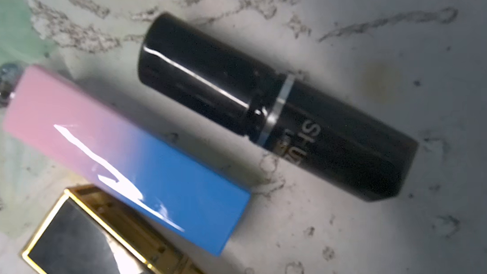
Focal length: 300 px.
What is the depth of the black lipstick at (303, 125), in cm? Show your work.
True size ≈ 7.6 cm
Opposite edges: (143, 42), (404, 178)
Size in pixels = √((404 - 143)² + (178 - 42)²) = 294 px
Distance = focal length × true size / size in pixels = 300 × 7.6 / 294 = 7.8 cm
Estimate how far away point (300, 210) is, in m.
0.096
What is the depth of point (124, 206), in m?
0.095
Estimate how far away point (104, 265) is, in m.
0.081
